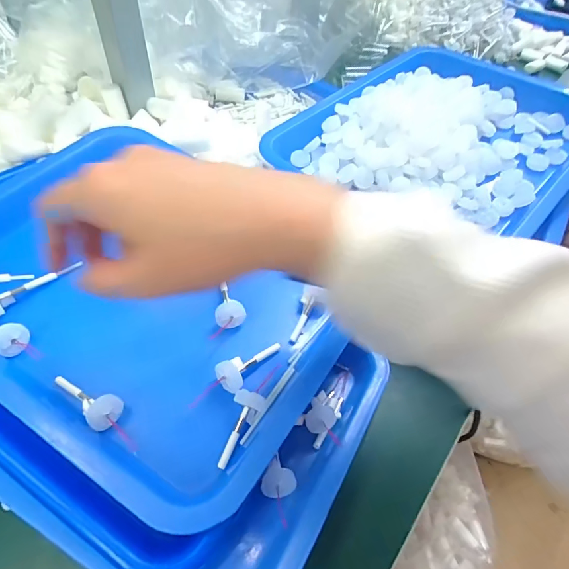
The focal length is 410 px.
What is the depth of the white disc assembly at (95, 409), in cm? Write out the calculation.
Edge pixels: (55, 378), (135, 450)
Physical size ≈ 6.5 cm
Size in the image = √((135 − 55)² + (450 − 378)²) = 108 px
Distance = focal length × physical size / size in the image = 410 × 6.5 / 108 = 24.7 cm
